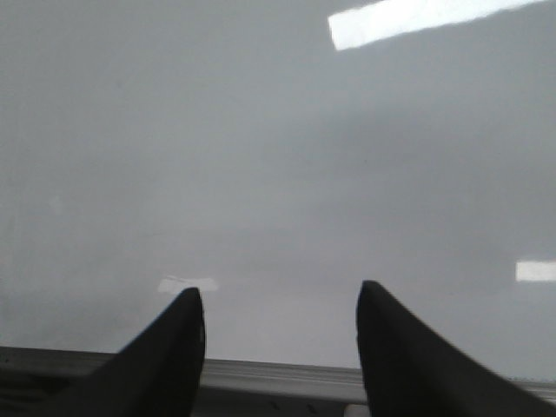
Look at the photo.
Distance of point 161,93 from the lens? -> about 32.0 cm
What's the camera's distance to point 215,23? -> about 30.5 cm
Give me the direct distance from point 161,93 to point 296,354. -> about 21.1 cm
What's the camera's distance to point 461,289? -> about 25.0 cm
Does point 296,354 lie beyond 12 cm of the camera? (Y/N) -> Y
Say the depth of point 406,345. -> about 8.2 cm
